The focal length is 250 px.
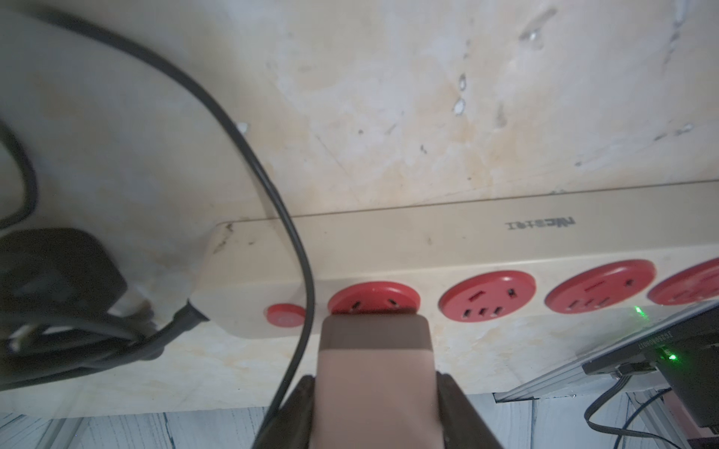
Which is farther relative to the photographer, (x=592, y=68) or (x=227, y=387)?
(x=227, y=387)

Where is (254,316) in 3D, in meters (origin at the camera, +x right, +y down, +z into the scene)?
(-0.044, 0.028, 0.097)

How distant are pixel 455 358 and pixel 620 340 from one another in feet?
0.547

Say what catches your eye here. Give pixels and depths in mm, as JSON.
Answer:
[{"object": "small red button", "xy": [285, 315], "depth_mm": 93}, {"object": "red socket", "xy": [374, 293], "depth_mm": 84}, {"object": "tan plug", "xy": [374, 350], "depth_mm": 81}]

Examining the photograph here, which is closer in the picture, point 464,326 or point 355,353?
point 355,353

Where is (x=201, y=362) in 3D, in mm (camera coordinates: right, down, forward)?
(-138, 96, 208)

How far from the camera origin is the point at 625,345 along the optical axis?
0.256 m

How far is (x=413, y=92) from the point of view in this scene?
6.7 cm

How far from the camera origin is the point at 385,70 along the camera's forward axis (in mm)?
62

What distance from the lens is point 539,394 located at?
433 millimetres

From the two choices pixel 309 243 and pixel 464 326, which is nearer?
pixel 309 243

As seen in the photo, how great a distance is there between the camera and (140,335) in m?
0.110

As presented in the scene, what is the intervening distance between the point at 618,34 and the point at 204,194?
0.401 feet

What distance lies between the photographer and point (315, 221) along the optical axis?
95 millimetres

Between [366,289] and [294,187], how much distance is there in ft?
0.133

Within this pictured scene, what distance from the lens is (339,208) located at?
9.5 cm

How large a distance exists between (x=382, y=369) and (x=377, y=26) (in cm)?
8.5

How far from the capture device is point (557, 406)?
1.503ft
